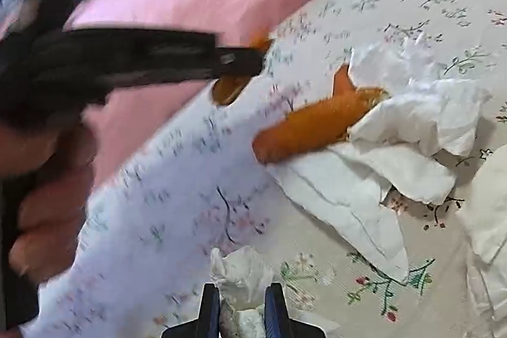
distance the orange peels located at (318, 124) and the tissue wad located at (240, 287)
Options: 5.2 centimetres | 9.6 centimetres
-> 9.6 centimetres
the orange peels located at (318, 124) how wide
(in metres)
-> 0.024 metres
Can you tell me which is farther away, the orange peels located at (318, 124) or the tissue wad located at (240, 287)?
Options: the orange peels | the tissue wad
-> the orange peels
